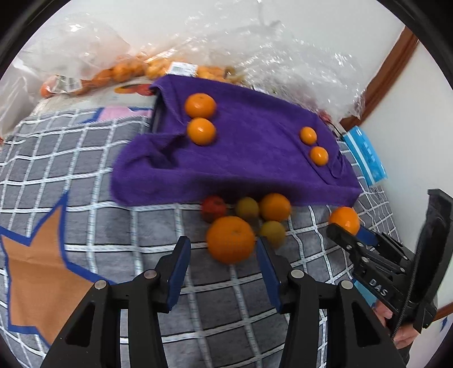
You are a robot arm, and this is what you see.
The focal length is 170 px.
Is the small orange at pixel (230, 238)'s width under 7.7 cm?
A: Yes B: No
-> A
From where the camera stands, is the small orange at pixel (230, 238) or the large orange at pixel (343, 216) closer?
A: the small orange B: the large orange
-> A
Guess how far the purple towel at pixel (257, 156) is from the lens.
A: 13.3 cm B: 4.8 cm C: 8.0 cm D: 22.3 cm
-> D
